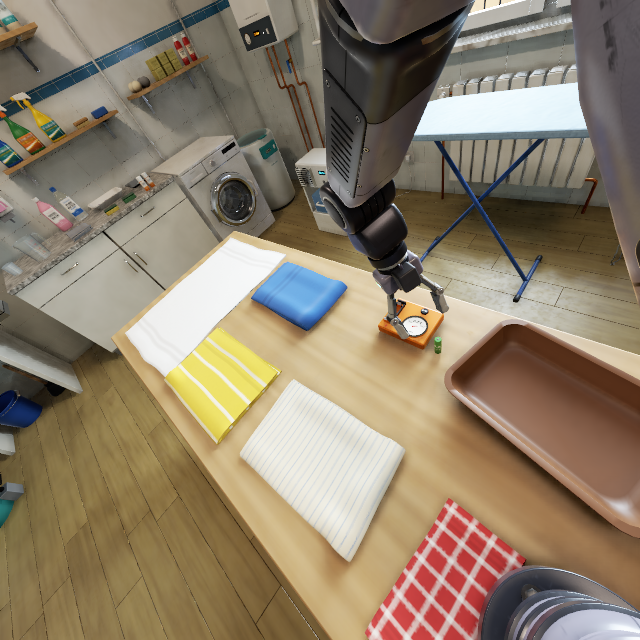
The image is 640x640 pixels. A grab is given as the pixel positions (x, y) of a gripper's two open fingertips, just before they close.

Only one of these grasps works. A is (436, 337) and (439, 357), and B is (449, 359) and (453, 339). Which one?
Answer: A

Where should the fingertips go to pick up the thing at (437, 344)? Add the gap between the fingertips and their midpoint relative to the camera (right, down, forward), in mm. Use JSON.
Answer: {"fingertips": [[434, 337], [441, 357]], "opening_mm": 52, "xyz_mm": [253, 59, 602]}

